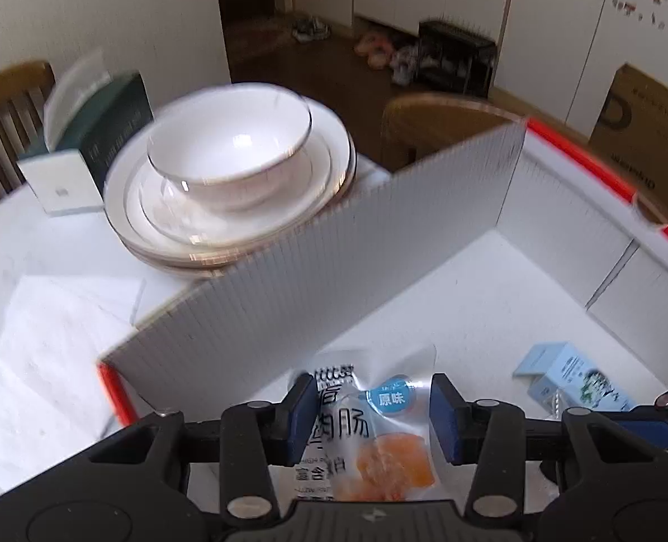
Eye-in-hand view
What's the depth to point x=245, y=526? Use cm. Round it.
6cm, roughly.

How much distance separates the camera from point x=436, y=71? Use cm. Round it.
Roughly 191cm from the viewpoint.

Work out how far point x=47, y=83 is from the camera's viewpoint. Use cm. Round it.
Depth: 71cm.

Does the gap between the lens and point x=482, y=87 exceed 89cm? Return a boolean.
True

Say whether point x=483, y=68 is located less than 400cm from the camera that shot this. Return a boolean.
True

